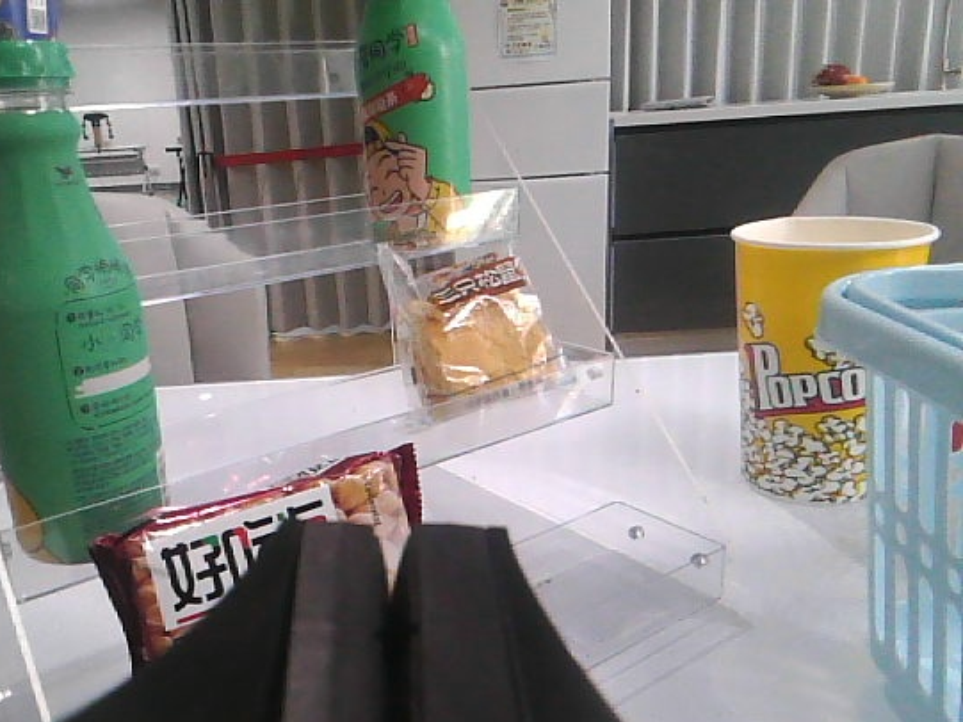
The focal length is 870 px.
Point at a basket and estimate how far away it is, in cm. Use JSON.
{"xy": [910, 518], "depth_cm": 35.3}
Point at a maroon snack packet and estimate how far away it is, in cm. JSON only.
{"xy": [194, 559], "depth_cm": 33.5}
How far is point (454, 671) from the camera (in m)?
0.08
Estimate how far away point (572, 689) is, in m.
0.08
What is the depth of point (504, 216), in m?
0.54
